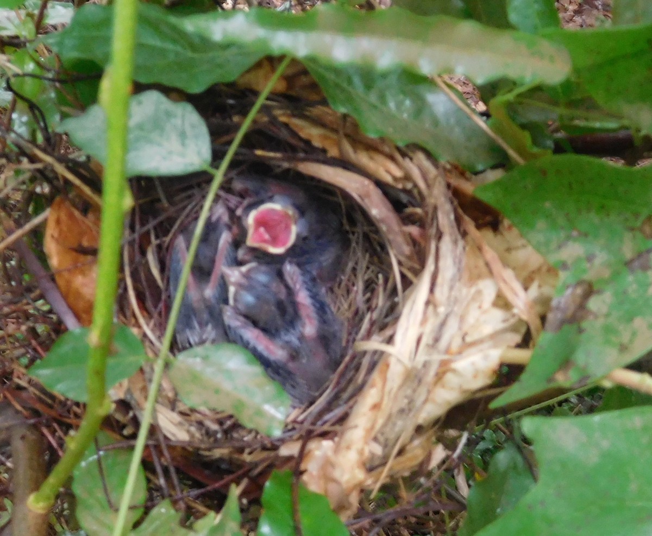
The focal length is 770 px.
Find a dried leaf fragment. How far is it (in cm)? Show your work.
Position in the image: (73, 256)
Edges: (64, 197), (85, 325)
Span in the image = sqrt((85 - 64)^2 + (325 - 197)^2) = 130 px
Real span: about 4.4 cm
Depth = focal length * real span / span in the image = 770 * 4.4 / 130 = 26.1 cm
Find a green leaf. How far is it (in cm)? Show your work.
Position in the image: (406, 113)
Edges: (304, 62), (504, 158)
Span in the image = sqrt((504 - 304)^2 + (158 - 62)^2) = 222 px
Real span: about 6.7 cm
Depth = focal length * real span / span in the image = 770 * 6.7 / 222 = 23.2 cm
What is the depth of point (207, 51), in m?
0.231
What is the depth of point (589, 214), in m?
0.207
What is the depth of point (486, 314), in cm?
22.6
